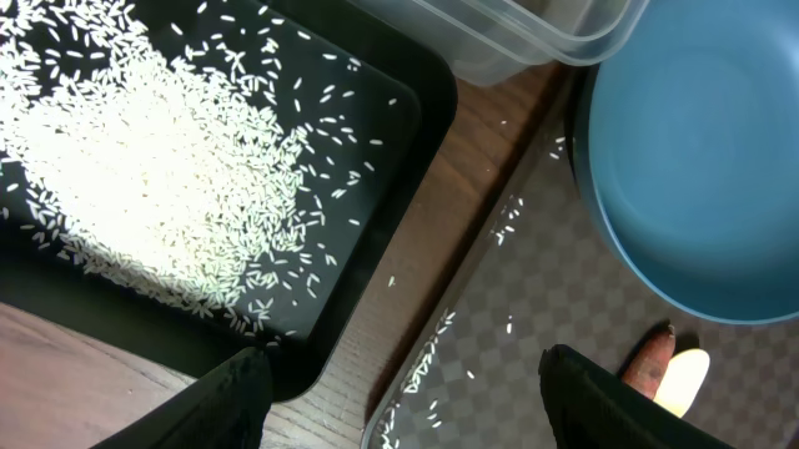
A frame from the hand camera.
The straight-line distance between the gripper tips and the black tray seen at (403, 74) is 17 cm.
The light-blue bowl seen at (687, 170) has a depth from the camera of 25 cm.
To bring the tool in line with the light-blue bowl seen at (687, 170), nudge it right.
